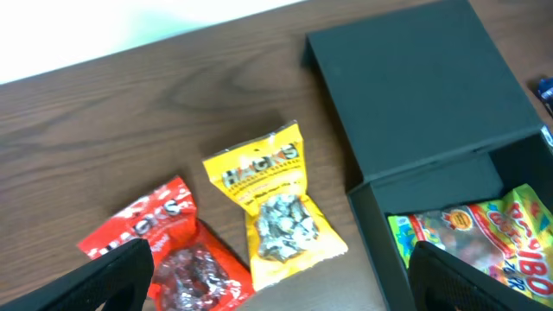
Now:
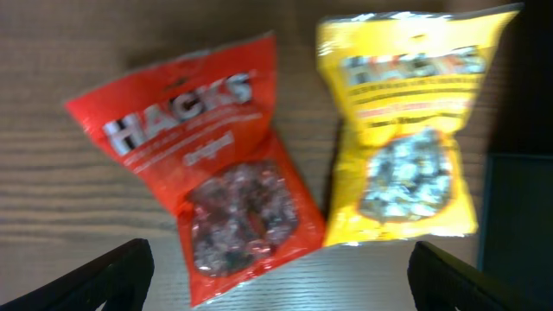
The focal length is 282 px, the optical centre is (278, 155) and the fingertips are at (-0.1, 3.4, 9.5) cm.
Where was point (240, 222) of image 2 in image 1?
[189, 288]
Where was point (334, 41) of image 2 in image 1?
[213, 167]
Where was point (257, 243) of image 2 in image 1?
[204, 299]
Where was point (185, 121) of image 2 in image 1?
[141, 235]
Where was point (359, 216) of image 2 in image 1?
[268, 262]
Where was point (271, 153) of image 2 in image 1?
[201, 238]
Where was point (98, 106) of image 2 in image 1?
[95, 242]
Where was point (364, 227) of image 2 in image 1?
[275, 268]
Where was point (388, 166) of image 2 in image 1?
[271, 224]
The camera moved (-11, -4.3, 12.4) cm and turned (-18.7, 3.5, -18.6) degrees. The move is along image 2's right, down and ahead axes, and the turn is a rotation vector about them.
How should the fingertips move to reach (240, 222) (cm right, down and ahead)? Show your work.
Same point in image 1: (189, 288)
Lens distortion: small
With the camera's turn undone = (189, 288) rotated by (18.7, -3.5, 18.6) degrees = (156, 156)
Disparity in x = 156 - 240 = -84 px
Pixels from centre = 156 - 278 = -122 px
Depth = (focal length * move right - pixels from centre * move ahead) / disparity = (282 * (-11) - (-122) * 12.4) / (-84) = (-3102 - (-1512.8)) / (-84) = -1589.2 / (-84) = 18.9 cm
Right of the camera = (x - centre x) * depth / focal length = (240 - 278) * 18.9 / 282 = -2.5 cm
Down from the camera = (y - centre y) * depth / focal length = (222 - 155) * 18.9 / 282 = 4.5 cm
From the fingertips = (right, down, depth) - fingertips = (-2.5, 4.5, 18.9) - (-0.1, 3.4, 9.5) = (-2.4, 1.1, 9.4) cm
If I closed now, would that point be between the fingertips? no
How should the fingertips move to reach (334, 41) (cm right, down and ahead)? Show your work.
Same point in image 1: (213, 167)
Lens distortion: small
With the camera's turn undone = (213, 167) rotated by (18.7, -3.5, 18.6) degrees = (206, 47)
Disparity in x = 206 - 334 = -128 px
Pixels from centre = 206 - 278 = -72 px
Depth = (focal length * move right - pixels from centre * move ahead) / disparity = (282 * (-11) - (-72) * 12.4) / (-128) = (-3102 - (-892.8)) / (-128) = -2209.2 / (-128) = 17.3 cm
Right of the camera = (x - centre x) * depth / focal length = (334 - 278) * 17.3 / 282 = 3.4 cm
Down from the camera = (y - centre y) * depth / focal length = (41 - 155) * 17.3 / 282 = -7.0 cm
From the fingertips = (right, down, depth) - fingertips = (3.4, -7.0, 17.3) - (-0.1, 3.4, 9.5) = (3.5, -10.4, 7.8) cm
If I closed now, would that point be between the fingertips? no
